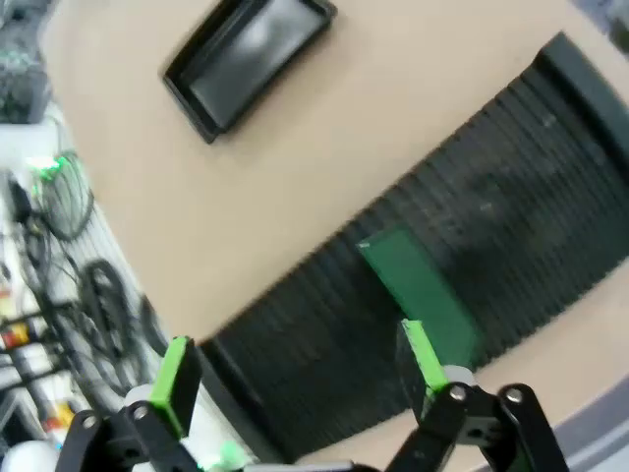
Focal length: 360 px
camera depth of pixel 46,32 - 559 mm
pixel 208,300 camera depth - 405 mm
range to pixel 109,17 - 455 mm
Euclidean pixel 474,261–pixel 570,195 - 100 mm
pixel 570,195 depth - 233 mm
pixel 109,17 distance from pixel 34,237 - 722 mm
